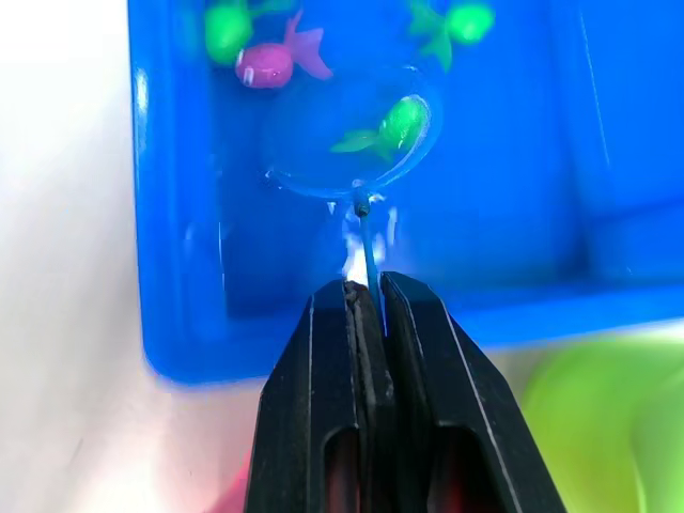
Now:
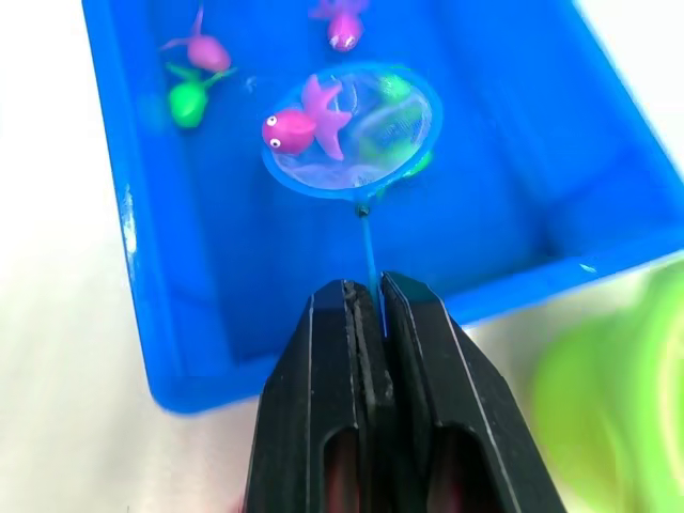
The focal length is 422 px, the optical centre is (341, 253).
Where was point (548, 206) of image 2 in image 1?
[582, 218]
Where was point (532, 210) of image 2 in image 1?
[564, 216]
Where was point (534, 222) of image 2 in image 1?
[563, 231]
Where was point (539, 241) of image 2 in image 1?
[562, 251]
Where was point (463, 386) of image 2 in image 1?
on the gripper
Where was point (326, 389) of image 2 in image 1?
on the gripper
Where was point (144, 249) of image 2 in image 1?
[149, 185]
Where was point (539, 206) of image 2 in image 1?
[572, 215]
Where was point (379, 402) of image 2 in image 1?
on the gripper
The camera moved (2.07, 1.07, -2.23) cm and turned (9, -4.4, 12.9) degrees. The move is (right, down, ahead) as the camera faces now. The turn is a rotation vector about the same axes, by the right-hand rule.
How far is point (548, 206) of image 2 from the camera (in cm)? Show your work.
Match in image 1: (582, 218)
Lens distortion: small
Without the rotation = (582, 218) rotated by (-9, 4.4, -12.9) degrees = (617, 225)
Parallax in x = 617 - 548 = 69 px
Pixels from centre = 617 - 341 = 276 px
Depth = (focal length * move right - pixels from centre * move ahead) / parallax = (422 * 2.07 - 276 * (-2.23)) / 69 = (873.54 - (-615.48)) / 69 = 1489.02 / 69 = 21.6 cm
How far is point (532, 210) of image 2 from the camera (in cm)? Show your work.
Match in image 1: (564, 216)
Lens distortion: small
Without the rotation = (564, 216) rotated by (-9, 4.4, -12.9) degrees = (597, 227)
Parallax in x = 597 - 532 = 65 px
Pixels from centre = 597 - 341 = 256 px
Depth = (focal length * move right - pixels from centre * move ahead) / parallax = (422 * 2.07 - 256 * (-2.23)) / 65 = (873.54 - (-570.88)) / 65 = 1444.42 / 65 = 22.2 cm
